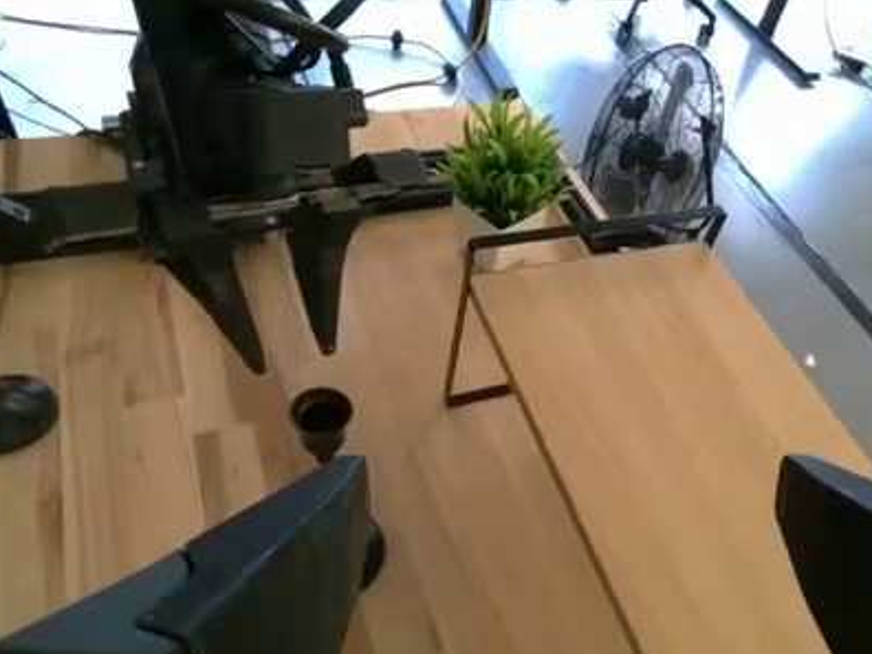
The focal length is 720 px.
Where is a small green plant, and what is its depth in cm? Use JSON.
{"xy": [503, 170], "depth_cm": 61.8}
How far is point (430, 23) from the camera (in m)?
2.769
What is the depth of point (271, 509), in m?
0.085
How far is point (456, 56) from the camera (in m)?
2.642
